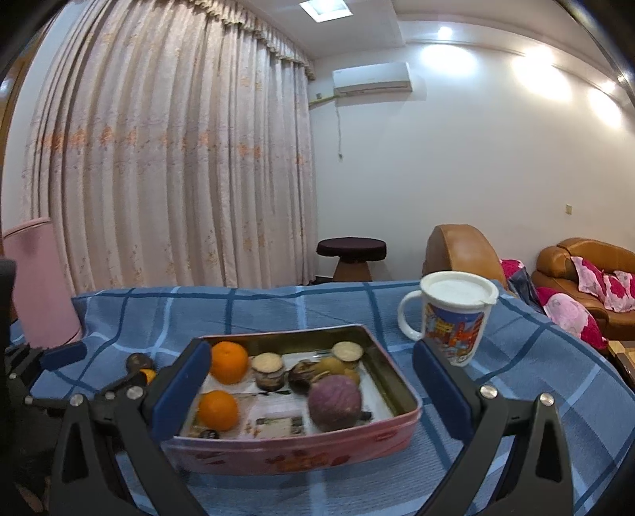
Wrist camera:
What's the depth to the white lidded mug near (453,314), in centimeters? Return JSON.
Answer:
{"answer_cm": 22.0}
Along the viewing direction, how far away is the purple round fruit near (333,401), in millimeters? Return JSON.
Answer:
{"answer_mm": 166}
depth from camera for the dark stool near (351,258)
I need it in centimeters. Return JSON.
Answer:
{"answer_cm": 206.6}
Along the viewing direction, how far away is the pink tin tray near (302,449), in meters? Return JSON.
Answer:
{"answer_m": 0.131}
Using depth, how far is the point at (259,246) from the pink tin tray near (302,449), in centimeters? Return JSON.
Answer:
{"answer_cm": 182.4}
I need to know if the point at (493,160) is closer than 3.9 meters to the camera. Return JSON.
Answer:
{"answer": true}
